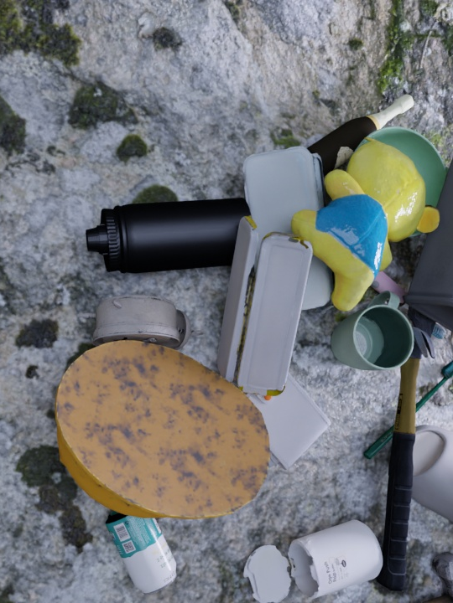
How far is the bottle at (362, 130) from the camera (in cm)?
107.9
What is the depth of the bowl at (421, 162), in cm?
105.9
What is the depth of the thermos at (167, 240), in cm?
95.8
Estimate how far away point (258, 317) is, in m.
0.898
